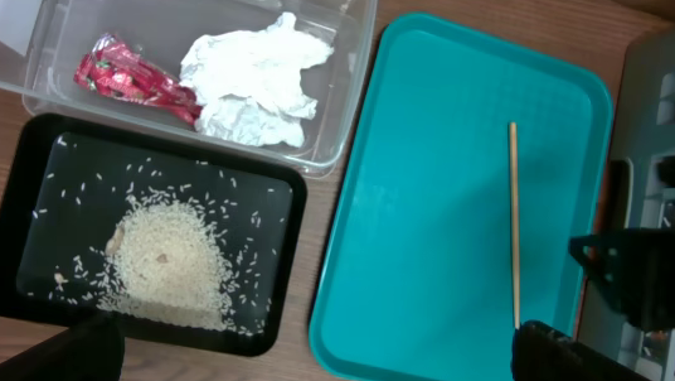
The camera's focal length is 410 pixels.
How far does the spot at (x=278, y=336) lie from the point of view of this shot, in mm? 433
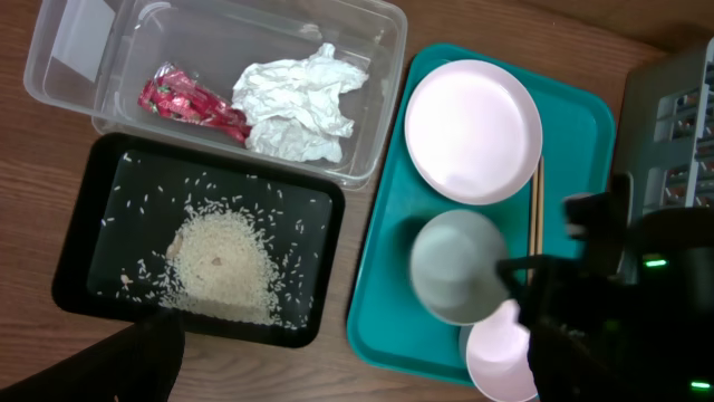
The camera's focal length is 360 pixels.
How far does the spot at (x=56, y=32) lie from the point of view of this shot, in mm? 322
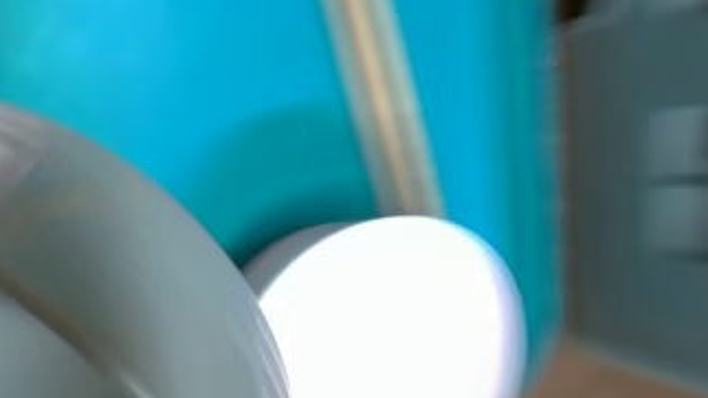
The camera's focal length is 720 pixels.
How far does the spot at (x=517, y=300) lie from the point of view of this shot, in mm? 338
